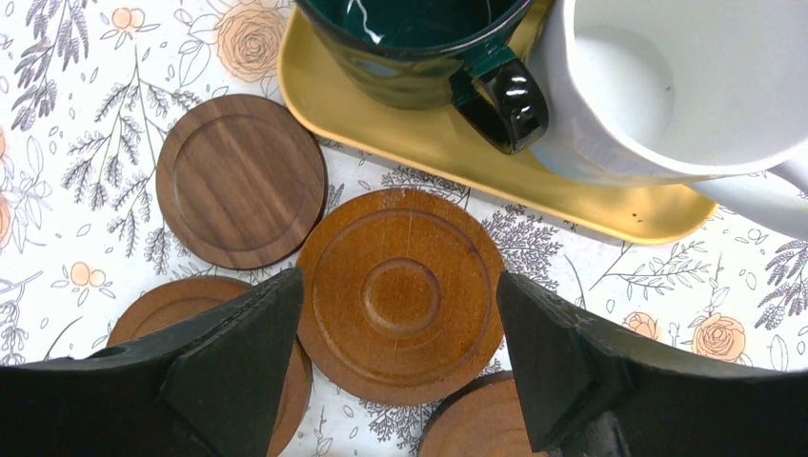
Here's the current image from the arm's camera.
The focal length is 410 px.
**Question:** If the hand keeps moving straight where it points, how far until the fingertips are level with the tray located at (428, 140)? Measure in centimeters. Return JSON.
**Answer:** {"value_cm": 8.7}

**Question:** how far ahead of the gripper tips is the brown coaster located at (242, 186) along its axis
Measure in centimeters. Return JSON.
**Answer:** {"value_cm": 7.1}

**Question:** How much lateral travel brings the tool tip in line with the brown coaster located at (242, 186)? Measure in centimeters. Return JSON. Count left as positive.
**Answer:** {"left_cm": 8.2}

